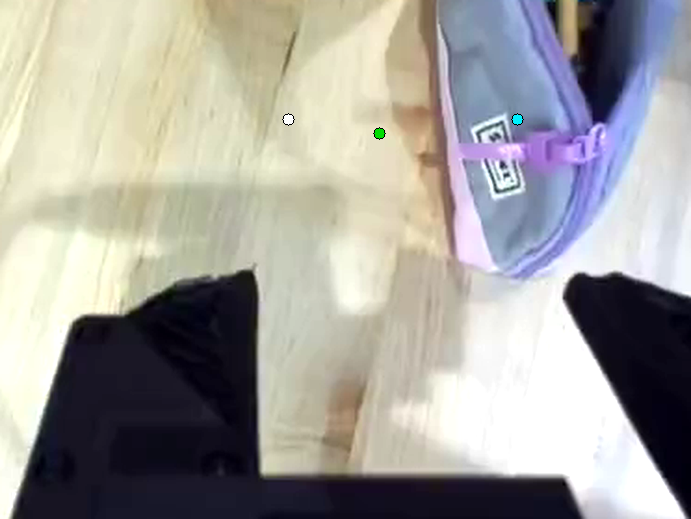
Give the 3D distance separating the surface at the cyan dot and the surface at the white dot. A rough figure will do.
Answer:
5 in
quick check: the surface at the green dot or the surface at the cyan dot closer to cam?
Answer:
the surface at the cyan dot
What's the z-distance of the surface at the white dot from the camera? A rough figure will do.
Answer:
15 in
